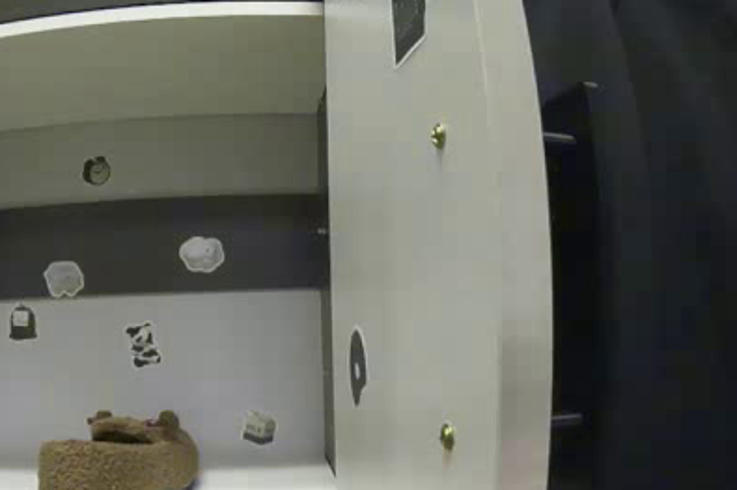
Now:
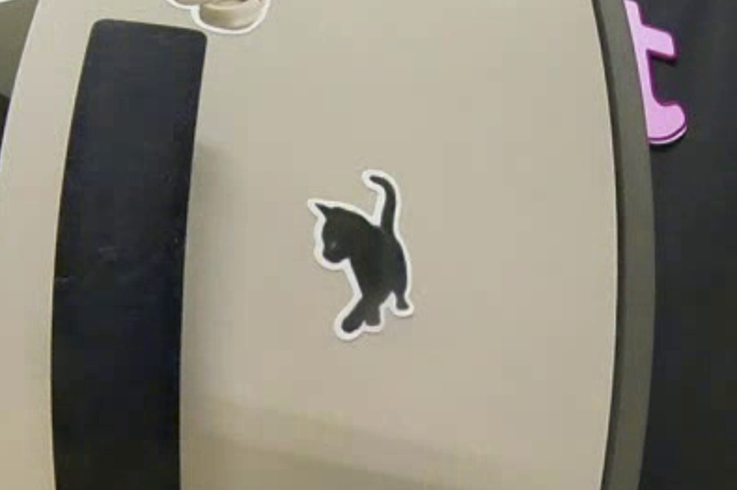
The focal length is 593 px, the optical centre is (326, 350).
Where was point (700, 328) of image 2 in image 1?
hidden
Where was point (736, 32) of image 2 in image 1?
[564, 24]
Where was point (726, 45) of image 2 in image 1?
[554, 37]
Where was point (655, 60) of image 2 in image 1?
hidden
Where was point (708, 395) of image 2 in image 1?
hidden
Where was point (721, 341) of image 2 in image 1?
hidden
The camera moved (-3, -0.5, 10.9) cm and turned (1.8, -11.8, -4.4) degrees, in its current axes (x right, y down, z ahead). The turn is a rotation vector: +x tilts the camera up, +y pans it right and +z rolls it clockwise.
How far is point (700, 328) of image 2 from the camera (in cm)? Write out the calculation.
In image 1: hidden, so can't triangulate
Depth ~ 74.2 cm
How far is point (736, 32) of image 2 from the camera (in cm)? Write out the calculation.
In image 1: (564, 24)
Lens distortion: too large to triangulate
Depth ~ 72.1 cm
